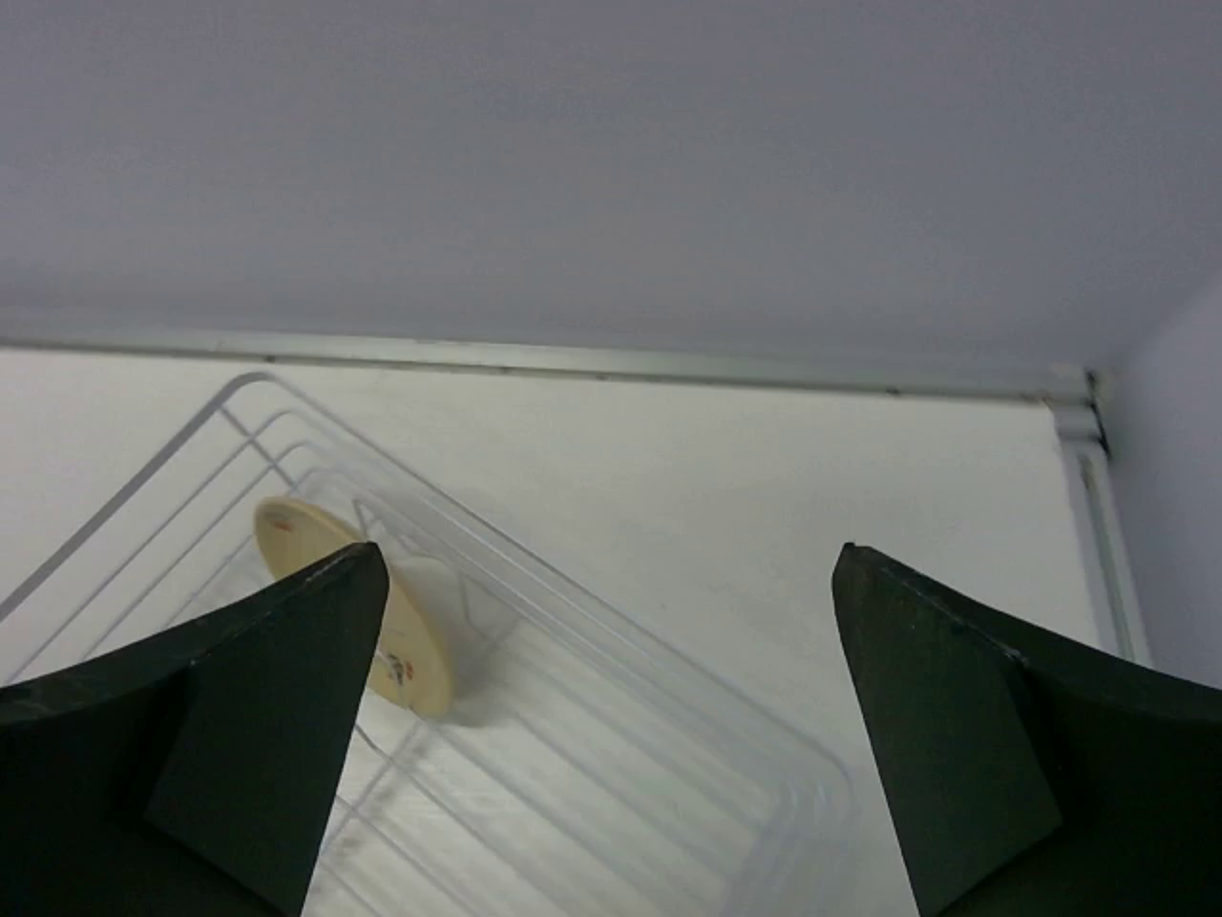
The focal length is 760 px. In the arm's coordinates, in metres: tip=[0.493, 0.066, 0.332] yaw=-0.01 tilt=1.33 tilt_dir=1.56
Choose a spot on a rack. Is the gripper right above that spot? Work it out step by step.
Rack: at (631, 746)
Going straight down, the gripper lands at: (611, 744)
Gap right in the picture ≈ 0.011 m
Gap up in the picture ≈ -0.001 m
Picture right, in the arm's axes = (cos(yaw), sin(yaw)) = (cos(-0.01), sin(-0.01)) = (1.000, -0.010)
Picture up, in the arm's axes = (-sin(yaw), cos(yaw)) = (0.010, 1.000)
Move = gap right × picture right + gap up × picture up = 0.011 × (1.000, -0.010) + (-0.001) × (0.010, 1.000) = (0.011, -0.001) m
Target = tip + move = (0.493, 0.066) + (0.011, -0.001) = (0.504, 0.065) m
Distance to move = √(0.011² + (-0.001)²) = 0.011 m
Lined up (within 0.02 m)? 0.011 < 0.02, so yes
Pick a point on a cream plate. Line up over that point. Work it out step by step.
Cream plate: at (411, 646)
Going straight down, the gripper lands at: (611, 744)
Gap right in the picture ≈ -0.107 m
Gap up in the picture ≈ 0.042 m
Picture right, in the arm's axes = (cos(yaw), sin(yaw)) = (cos(-0.01), sin(-0.01)) = (1.000, -0.010)
Picture up, in the arm's axes = (-sin(yaw), cos(yaw)) = (0.010, 1.000)
Move = gap right × picture right + gap up × picture up = -0.107 × (1.000, -0.010) + 0.042 × (0.010, 1.000) = (-0.107, 0.043) m
Target = tip + move = (0.493, 0.066) + (-0.107, 0.043) = (0.386, 0.109) m
Distance to move = √((-0.107)² + 0.043²) = 0.115 m
Lined up before moving (within 0.02 m)? 0.115 ≥ 0.02, so no
